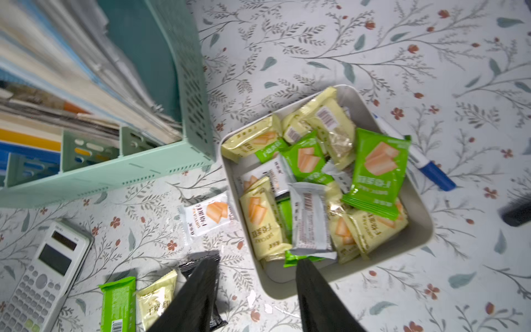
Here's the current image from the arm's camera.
fingertip distance (the white calculator at <42, 276>) (cm) ... 38.3
the storage box at <414, 238> left or right of hand ... right
the blue-capped marker at <425, 163> lateral side ... right
